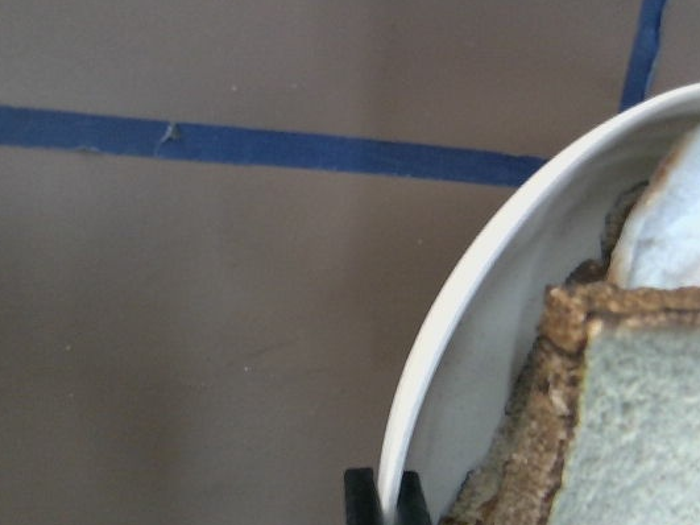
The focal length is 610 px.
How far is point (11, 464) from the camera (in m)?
0.187
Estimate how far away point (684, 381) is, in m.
0.160
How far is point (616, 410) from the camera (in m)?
0.158
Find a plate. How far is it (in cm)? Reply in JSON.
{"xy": [476, 335], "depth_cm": 16.6}
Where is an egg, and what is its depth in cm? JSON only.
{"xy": [687, 227], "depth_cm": 17.7}
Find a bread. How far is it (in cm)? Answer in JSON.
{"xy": [613, 471], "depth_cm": 16.6}
